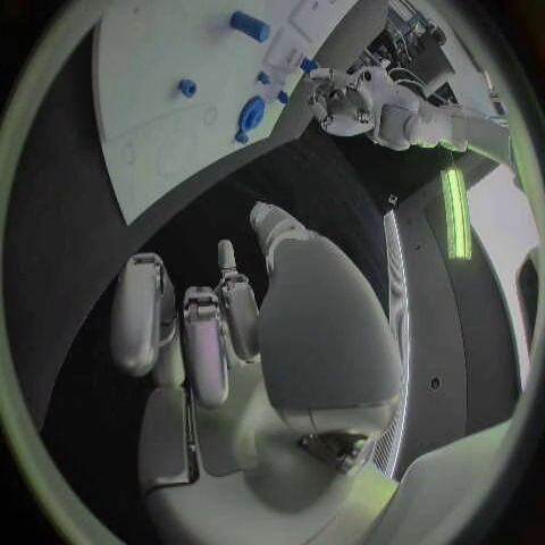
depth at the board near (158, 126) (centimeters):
11.0
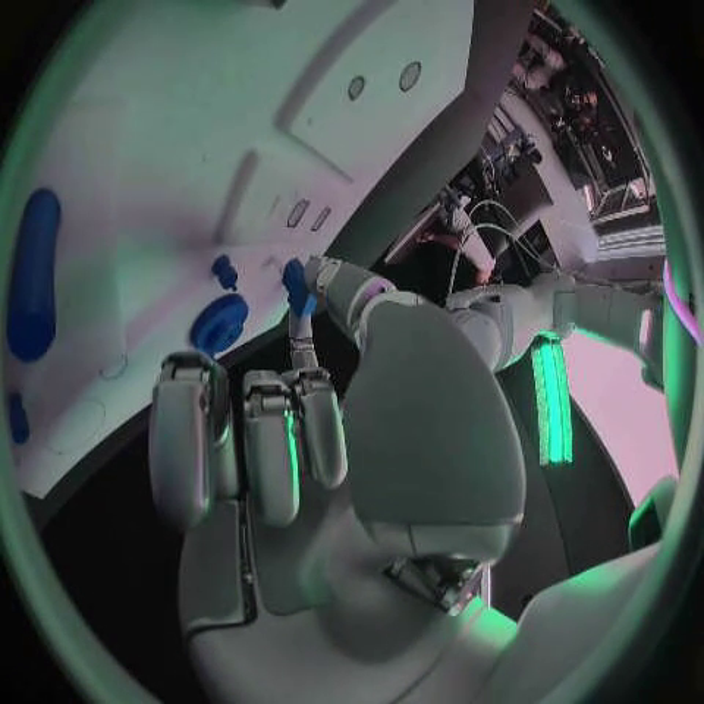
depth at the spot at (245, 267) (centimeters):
15.4
